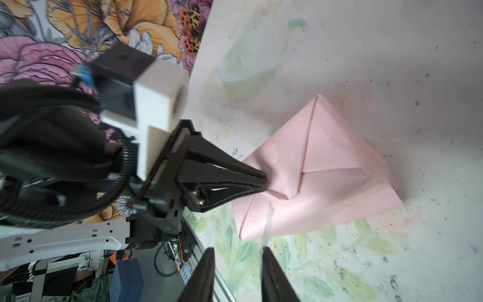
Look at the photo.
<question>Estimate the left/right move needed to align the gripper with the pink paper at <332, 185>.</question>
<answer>From here, 2.9 inches to the right.</answer>
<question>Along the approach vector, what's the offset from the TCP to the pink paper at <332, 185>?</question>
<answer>The pink paper at <332, 185> is 1.7 inches ahead.</answer>
